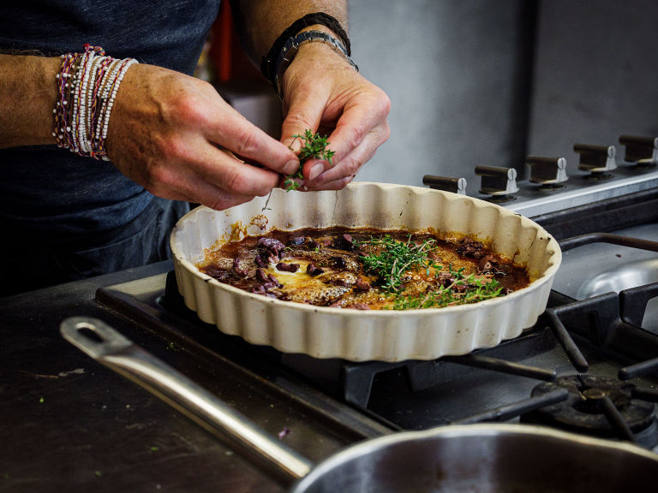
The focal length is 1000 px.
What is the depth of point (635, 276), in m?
0.842
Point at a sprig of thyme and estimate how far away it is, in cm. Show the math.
Pixel: (452, 293)
Edges: (393, 305), (499, 283)
Size in pixels = √((499 − 393)² + (305 − 283)²) = 108 px
True size ≈ 7.5 cm
Distance = focal length × true size ÷ size in pixels = 1000 × 7.5 ÷ 108 = 69.4 cm
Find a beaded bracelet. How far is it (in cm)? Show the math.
Pixel: (86, 99)
Edges: (76, 153), (97, 46)
Size in pixels = √((97 − 76)² + (153 − 46)²) = 109 px
True size ≈ 7.6 cm
Distance = focal length × true size ÷ size in pixels = 1000 × 7.6 ÷ 109 = 69.7 cm
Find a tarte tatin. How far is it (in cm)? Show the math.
Pixel: (364, 268)
Edges: (197, 265), (529, 278)
Size in pixels = √((529 − 197)² + (278 − 265)²) = 332 px
True size ≈ 25.0 cm
Distance = focal length × true size ÷ size in pixels = 1000 × 25.0 ÷ 332 = 75.3 cm
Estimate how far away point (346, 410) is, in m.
0.595
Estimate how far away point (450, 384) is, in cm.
64.8
